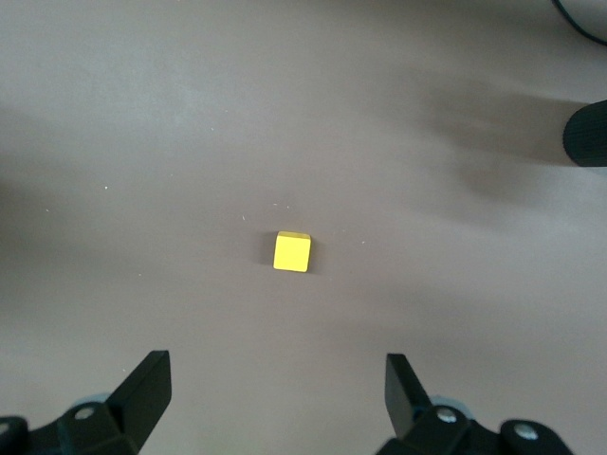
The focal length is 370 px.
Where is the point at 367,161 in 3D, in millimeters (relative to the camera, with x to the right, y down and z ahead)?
(95, -104, 565)

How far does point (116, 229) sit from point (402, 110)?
484mm

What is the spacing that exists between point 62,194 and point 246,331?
36.3 cm

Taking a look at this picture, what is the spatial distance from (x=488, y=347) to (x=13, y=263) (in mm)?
792

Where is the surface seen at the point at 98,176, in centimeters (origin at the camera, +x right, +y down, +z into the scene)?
(-32.4, -8.2, 56.9)

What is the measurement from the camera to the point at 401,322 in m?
0.603

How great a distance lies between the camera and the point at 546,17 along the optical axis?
53.4 centimetres

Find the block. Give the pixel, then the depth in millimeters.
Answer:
(292, 250), 530 millimeters

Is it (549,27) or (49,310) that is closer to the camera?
(549,27)

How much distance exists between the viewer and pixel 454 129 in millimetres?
557

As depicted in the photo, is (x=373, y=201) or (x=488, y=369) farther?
(x=488, y=369)

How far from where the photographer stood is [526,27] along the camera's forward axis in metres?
0.536

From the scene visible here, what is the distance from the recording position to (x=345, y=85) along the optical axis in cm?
54.8

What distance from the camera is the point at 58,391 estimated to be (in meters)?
0.622

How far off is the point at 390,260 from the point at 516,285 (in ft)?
0.697

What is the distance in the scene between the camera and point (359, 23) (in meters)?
0.535

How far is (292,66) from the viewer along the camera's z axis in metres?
0.545

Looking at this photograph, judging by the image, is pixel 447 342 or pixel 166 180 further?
pixel 447 342
